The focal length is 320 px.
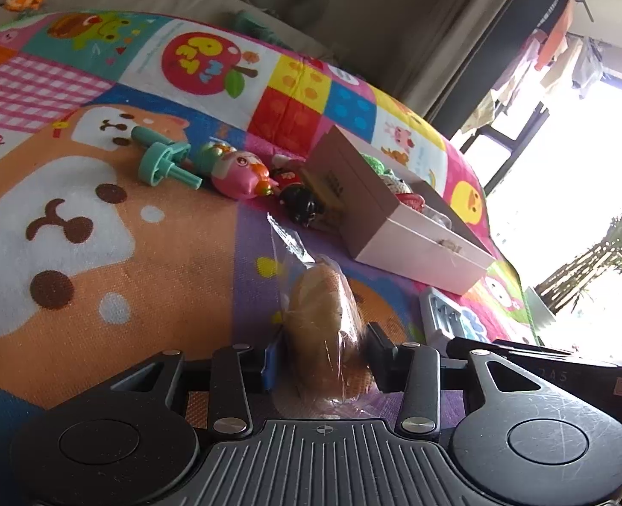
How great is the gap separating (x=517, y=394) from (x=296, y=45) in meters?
1.187

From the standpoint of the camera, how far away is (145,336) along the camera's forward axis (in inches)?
4.91

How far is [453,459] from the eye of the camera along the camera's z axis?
48mm

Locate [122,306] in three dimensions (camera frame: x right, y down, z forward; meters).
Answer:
(-0.088, 0.025, 0.128)

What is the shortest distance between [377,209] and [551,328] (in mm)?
1942

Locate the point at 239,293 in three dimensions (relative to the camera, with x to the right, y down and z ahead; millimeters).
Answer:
(-41, 23, 181)

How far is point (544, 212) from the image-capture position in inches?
81.37

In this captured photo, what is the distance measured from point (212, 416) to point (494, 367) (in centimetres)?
8.0

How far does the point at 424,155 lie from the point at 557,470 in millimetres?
620

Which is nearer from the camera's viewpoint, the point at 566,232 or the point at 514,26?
the point at 514,26

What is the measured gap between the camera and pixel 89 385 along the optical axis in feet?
0.303

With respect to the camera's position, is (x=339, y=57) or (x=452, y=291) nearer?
(x=452, y=291)

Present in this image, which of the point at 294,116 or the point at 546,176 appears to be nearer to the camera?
the point at 294,116

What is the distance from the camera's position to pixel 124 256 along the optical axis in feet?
0.489

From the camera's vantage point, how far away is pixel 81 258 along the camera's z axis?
13.0cm

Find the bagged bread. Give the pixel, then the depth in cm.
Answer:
[323,315], 12.6 cm

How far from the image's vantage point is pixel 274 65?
0.440 meters

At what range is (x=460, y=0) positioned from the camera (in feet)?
2.399
